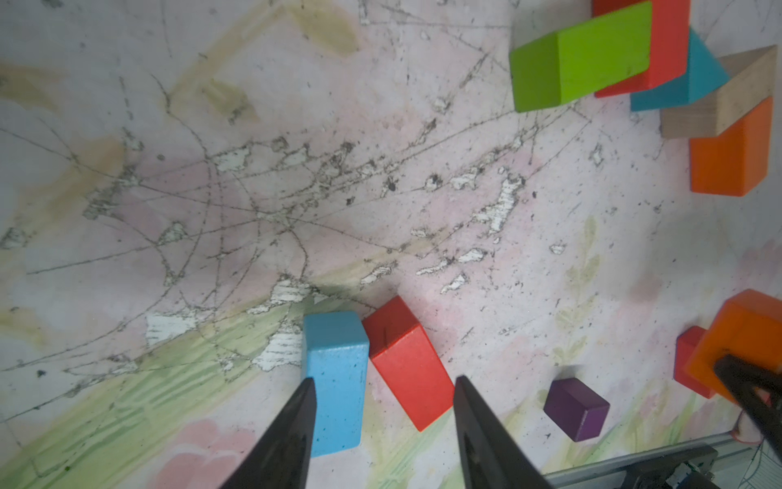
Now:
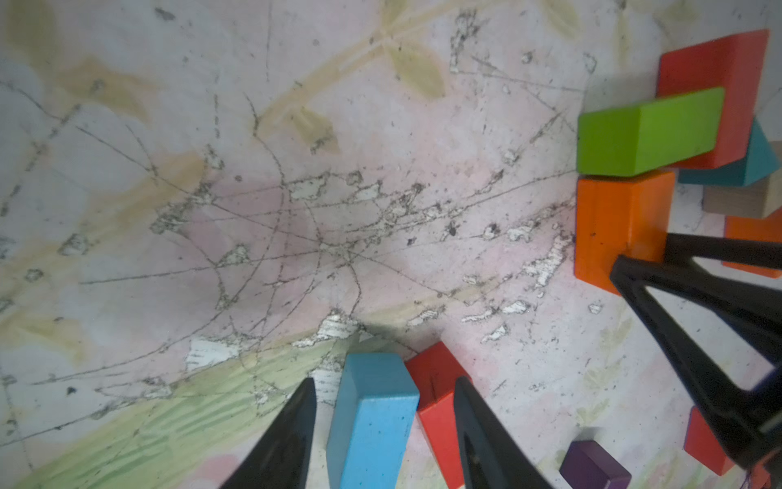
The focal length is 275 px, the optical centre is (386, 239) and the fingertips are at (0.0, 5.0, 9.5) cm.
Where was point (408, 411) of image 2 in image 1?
[359, 358]
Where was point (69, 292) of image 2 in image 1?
[18, 283]
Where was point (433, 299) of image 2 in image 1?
[384, 256]
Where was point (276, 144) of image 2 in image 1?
[192, 119]
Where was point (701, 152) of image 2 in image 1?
[634, 73]
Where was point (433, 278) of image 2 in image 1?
[380, 235]
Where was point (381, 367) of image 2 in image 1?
[335, 324]
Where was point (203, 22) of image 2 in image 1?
[92, 5]
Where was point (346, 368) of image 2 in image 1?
[304, 330]
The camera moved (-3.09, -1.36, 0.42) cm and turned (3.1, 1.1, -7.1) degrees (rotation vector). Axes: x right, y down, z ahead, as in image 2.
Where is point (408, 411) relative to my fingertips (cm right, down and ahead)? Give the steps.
Match in image 1: (359, 358)
Lens distortion: small
With the camera's turn undone = (359, 358) rotated by (-3.1, -1.1, 7.1) degrees = (337, 372)
Disparity in x = 337 - 408 = -71 px
Pixels from centre = 337 - 386 = -49 px
Depth = (focal length * move right - pixels from centre * move ahead) / disparity = (275 * (-3.09) - (-49) * 0.42) / (-71) = (-849.75 - (-20.58)) / (-71) = -829.17 / (-71) = 11.7 cm
Right of the camera: about 0.9 cm
Down from the camera: about 6.9 cm
Offset = (right, down, depth) - fingertips = (0.9, 6.9, 11.7) - (0.0, 5.0, 9.5) = (0.9, 1.9, 2.2) cm
Between the fingers? no
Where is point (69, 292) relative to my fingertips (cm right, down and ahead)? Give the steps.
Match in image 1: (18, 283)
Lens distortion: small
With the camera's turn undone = (18, 283) rotated by (-3.1, -1.1, 7.1) degrees = (-3, 252)
Disparity in x = -3 - 69 = -72 px
Pixels from centre = -3 - 386 = -389 px
Depth = (focal length * move right - pixels from centre * move ahead) / disparity = (275 * (-3.09) - (-389) * 0.42) / (-72) = (-849.75 - (-163.38)) / (-72) = -686.37 / (-72) = 9.5 cm
Right of the camera = (x - centre x) * depth / focal length = (69 - 386) * 9.5 / 275 = -11.0 cm
Down from the camera = (y - centre y) * depth / focal length = (292 - 239) * 9.5 / 275 = 1.8 cm
Offset = (right, down, depth) - fingertips = (-11.0, 1.8, 9.5) - (0.0, 5.0, 9.5) = (-11.0, -3.2, 0.0) cm
Between the fingers? no
